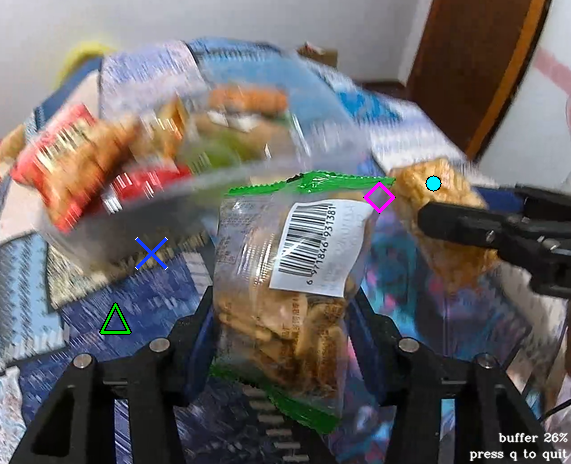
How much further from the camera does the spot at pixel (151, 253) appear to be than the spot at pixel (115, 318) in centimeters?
It's 3.6 cm deeper.

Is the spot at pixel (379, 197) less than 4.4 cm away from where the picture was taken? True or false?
False.

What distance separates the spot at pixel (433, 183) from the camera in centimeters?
That's 13.3 cm.

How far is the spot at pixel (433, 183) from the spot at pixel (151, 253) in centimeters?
About 20.8 cm, straight-line.

